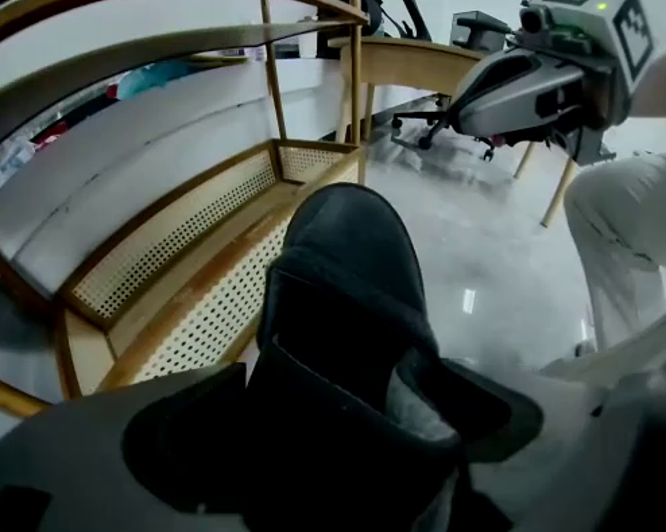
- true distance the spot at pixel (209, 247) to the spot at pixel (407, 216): 0.524 m
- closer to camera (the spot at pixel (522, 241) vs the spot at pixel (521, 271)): The spot at pixel (521, 271)
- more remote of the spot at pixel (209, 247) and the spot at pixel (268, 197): The spot at pixel (268, 197)
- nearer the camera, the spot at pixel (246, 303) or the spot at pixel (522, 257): The spot at pixel (246, 303)
